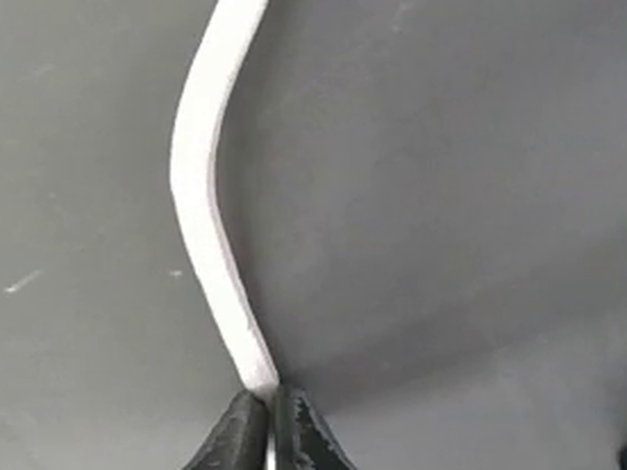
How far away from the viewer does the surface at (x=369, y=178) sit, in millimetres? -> 128 millimetres
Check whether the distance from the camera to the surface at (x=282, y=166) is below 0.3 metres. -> Yes
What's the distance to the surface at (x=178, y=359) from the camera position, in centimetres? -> 14.3 centimetres
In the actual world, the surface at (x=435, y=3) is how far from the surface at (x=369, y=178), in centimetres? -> 2.6 centimetres
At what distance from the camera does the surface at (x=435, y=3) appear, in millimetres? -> 115 millimetres
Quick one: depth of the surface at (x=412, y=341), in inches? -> 5.6 inches
